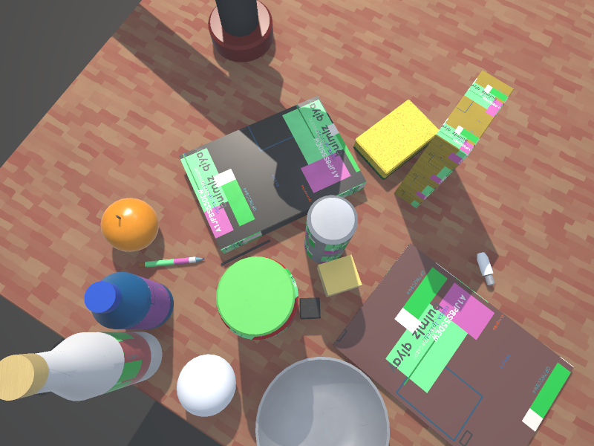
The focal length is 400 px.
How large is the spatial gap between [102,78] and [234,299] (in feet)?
1.44

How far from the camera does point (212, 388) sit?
43.4cm

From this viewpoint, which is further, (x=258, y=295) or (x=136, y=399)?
(x=136, y=399)

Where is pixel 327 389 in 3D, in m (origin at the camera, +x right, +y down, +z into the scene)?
(0.038, 0.203, 0.490)

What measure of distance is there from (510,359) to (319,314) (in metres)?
0.24

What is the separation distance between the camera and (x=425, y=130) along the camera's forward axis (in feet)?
1.82

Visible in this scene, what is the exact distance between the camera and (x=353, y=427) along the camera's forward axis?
47.8 centimetres

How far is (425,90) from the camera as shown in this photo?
60.2 centimetres

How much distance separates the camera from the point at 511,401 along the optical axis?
0.48 meters

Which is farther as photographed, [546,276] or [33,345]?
[33,345]

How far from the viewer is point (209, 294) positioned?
52.3 centimetres

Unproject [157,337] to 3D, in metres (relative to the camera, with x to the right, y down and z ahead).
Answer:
(-0.178, 0.145, 0.509)

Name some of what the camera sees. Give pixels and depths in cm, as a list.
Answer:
- block (338, 276): 50.0 cm
- book (270, 172): 54.0 cm
- pen (169, 262): 52.6 cm

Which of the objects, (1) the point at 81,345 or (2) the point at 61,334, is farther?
(2) the point at 61,334

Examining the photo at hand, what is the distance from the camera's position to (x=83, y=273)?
1.738 ft

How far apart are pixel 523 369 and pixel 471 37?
488 millimetres

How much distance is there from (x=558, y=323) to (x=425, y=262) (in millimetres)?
185

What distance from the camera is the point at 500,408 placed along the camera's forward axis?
480mm
